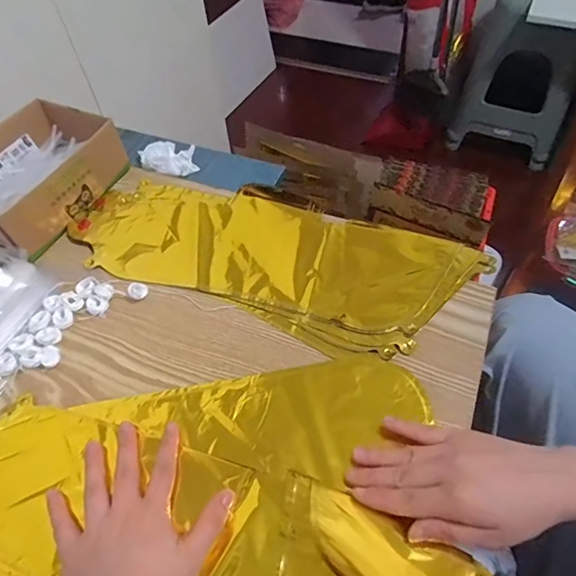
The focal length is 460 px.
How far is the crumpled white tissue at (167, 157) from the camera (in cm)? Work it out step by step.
Opposite edges: (139, 159), (199, 168)
Real size ≈ 8.0 cm
Apparent size = √((199 − 139)² + (168 − 159)²) = 61 px
Distance from the camera = focal length × real size ÷ apparent size = 460 × 8.0 ÷ 61 = 60.3 cm
